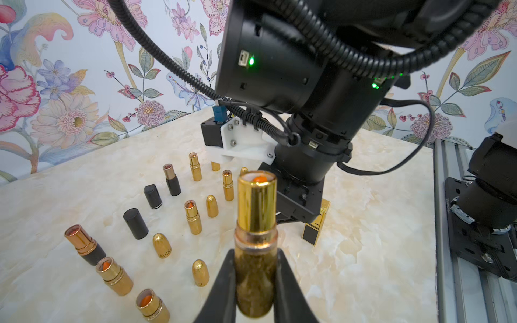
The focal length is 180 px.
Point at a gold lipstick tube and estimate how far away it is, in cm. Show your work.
Pixel: (255, 237)
Edges: (235, 244), (276, 244)
Span in the image = 276 - 235 = 41 px
True span ≈ 1.7 cm
Distance = focal length * true span / span in the image = 180 * 1.7 / 41 = 7.5 cm
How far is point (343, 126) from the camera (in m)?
0.127
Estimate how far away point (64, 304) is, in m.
0.221
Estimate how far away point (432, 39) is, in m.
0.085
